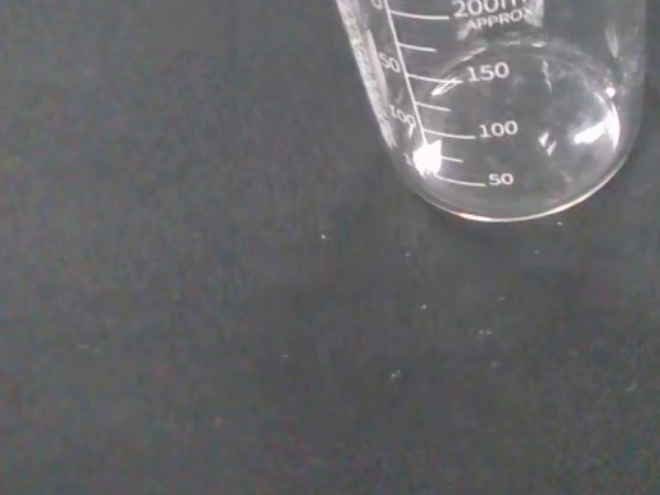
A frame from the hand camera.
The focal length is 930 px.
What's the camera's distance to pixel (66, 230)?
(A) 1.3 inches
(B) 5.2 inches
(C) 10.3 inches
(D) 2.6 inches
(C) 10.3 inches
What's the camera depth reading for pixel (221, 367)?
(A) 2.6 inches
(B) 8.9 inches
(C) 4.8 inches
(B) 8.9 inches
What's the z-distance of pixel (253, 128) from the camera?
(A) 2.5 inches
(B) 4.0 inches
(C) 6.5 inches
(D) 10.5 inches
(D) 10.5 inches
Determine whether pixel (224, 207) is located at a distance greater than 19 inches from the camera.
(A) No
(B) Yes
(A) No
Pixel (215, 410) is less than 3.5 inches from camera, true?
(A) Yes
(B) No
(B) No
